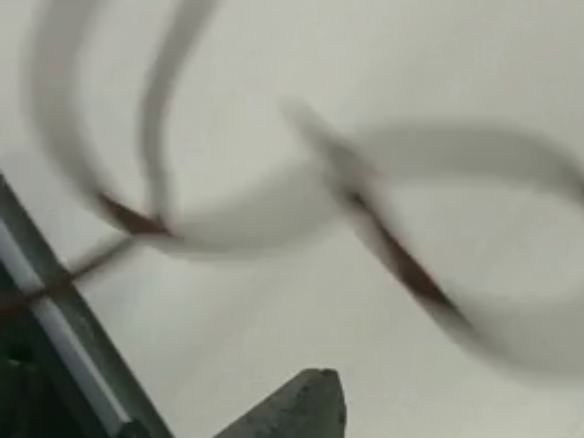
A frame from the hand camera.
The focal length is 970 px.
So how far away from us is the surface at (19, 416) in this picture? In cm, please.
approximately 37.7 cm
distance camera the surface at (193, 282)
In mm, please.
approximately 374 mm
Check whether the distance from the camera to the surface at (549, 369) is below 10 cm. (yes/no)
no
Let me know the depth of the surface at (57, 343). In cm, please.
approximately 40.1 cm
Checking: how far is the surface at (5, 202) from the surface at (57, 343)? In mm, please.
approximately 81 mm
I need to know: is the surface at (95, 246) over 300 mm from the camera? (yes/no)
yes
